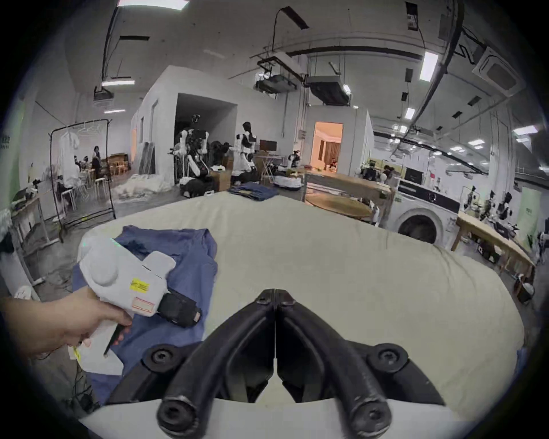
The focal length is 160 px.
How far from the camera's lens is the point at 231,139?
4.58 metres

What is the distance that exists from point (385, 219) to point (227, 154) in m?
4.54

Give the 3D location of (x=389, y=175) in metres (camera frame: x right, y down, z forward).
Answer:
(3.627, -1.403, 4.209)

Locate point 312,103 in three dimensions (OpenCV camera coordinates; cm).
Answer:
(153.0, -471.9, 542.1)

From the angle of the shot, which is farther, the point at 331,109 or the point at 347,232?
the point at 331,109

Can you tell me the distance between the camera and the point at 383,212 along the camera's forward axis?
1.19 metres

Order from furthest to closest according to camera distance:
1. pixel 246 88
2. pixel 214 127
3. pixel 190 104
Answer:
pixel 214 127, pixel 246 88, pixel 190 104

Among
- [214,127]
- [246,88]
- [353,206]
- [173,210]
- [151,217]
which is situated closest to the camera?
[151,217]

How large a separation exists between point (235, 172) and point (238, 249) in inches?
139.43

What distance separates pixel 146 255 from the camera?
0.37 meters

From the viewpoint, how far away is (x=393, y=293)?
1.066 feet

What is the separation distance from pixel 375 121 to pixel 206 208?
8599 mm

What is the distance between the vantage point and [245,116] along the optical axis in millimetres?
4478

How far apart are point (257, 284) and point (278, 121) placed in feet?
21.73

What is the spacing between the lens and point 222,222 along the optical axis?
24.23 inches

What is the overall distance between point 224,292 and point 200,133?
3.06m

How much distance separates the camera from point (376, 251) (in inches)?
20.58

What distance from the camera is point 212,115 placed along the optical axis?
472.0 cm

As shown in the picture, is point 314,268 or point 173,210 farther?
point 173,210

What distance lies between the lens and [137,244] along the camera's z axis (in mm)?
375

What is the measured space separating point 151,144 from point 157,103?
1051 millimetres

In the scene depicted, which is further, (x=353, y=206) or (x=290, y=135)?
(x=290, y=135)

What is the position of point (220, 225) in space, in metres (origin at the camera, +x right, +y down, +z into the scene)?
(-0.201, 0.020, 0.587)
